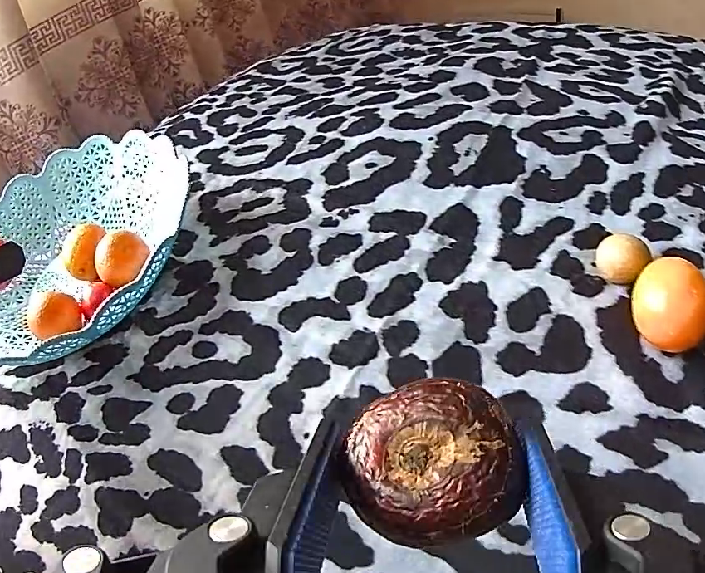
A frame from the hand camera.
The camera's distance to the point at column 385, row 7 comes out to 1592 millimeters.
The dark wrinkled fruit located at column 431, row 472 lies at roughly 101 millimeters from the camera.
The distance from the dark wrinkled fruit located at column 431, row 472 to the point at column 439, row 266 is 175 millimeters.
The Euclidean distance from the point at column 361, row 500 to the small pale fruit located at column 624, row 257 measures 178 millimeters.
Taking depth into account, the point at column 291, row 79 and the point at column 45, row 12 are 472 millimeters apart.
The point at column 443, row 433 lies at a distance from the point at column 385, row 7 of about 1792 millimeters.
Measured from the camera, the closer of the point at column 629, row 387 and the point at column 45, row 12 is the point at column 629, row 387.
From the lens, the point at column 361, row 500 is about 105 millimeters away.
